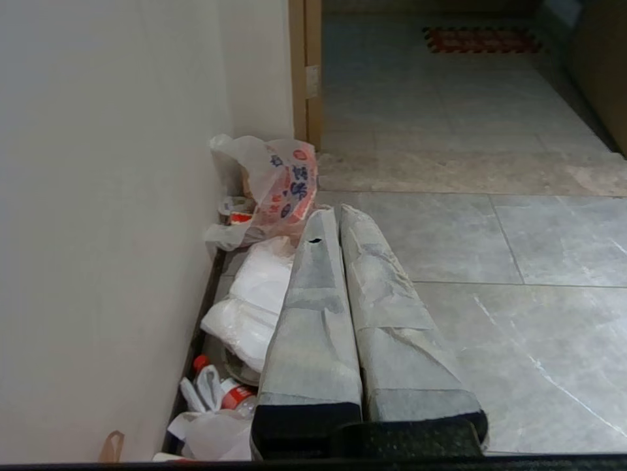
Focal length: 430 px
Need the closer of the spot at (339, 57) and the spot at (557, 99) to the camera.
Answer: spot at (557, 99)
depth of the spot at (66, 25)
[inches] Leave out the unit.
Answer: 17.9
please estimate depth for the spot at (168, 339)
[inches] Leave out the unit.
Answer: 30.4
Is the spot at (270, 306) less than 20 inches away from where the picture was taken? Reply YES or NO.
Answer: NO
From where this photo was taken, how far away is the spot at (208, 110) in inches? Leave out the unit.
Answer: 38.9
Please report the distance between the lens and the spot at (206, 403). [inches] Leave out the unit.
Answer: 30.9
